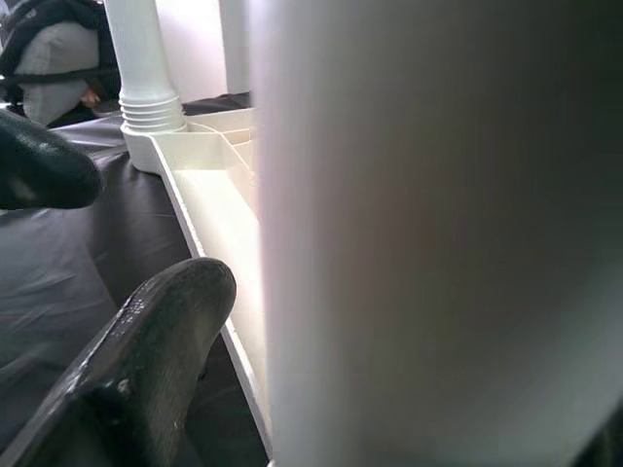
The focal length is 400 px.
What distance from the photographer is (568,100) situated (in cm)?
7.8

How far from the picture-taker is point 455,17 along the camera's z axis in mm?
81

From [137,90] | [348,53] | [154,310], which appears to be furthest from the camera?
[137,90]

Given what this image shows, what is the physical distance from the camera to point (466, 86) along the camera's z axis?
8.2cm

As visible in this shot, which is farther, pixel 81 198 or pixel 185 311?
pixel 81 198

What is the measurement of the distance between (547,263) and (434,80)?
5.6 centimetres

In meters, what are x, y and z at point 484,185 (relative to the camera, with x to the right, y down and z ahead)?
(0.038, -0.010, 0.087)

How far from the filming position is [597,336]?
9.3 cm

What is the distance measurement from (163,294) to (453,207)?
0.070m

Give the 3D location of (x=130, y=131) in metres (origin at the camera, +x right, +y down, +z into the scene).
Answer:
(-0.163, -0.087, 0.352)

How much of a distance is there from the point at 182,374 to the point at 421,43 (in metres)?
0.085

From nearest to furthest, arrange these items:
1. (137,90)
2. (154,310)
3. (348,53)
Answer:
(154,310)
(348,53)
(137,90)

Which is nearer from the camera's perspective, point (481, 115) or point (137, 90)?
point (481, 115)

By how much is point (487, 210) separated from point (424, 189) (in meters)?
0.018

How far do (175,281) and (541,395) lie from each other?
9.1 cm

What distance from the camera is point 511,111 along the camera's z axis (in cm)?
7.9

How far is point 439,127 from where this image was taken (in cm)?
8.8

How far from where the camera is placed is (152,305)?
0.071 meters

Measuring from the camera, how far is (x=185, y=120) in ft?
1.223

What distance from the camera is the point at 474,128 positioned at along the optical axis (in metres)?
0.083

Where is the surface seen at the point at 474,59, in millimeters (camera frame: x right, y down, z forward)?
(33, -34, 80)

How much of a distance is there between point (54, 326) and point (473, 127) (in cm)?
21.6

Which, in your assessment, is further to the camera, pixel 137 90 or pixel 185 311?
pixel 137 90
